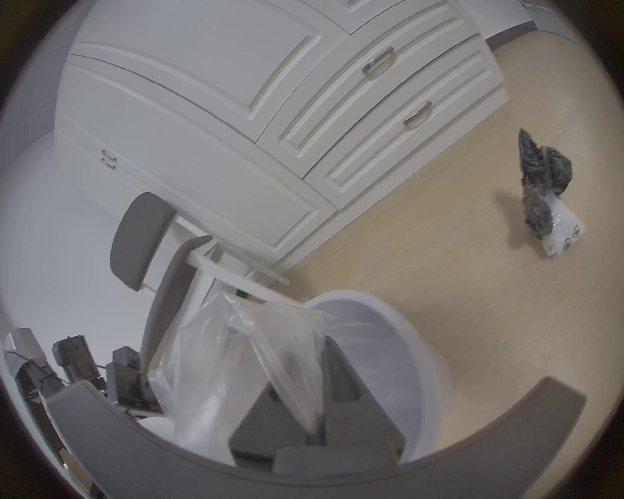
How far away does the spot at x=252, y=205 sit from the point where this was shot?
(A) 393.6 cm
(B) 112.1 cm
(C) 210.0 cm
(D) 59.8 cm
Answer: D
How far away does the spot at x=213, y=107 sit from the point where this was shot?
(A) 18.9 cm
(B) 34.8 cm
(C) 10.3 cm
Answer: B
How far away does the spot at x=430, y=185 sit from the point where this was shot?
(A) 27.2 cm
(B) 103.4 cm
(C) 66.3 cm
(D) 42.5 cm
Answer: D
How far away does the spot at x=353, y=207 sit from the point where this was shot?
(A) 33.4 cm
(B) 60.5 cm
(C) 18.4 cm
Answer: B
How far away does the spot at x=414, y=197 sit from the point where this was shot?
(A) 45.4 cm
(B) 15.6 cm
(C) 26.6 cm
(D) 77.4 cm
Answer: A
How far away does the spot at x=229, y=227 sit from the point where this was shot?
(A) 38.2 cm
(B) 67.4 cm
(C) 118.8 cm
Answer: B
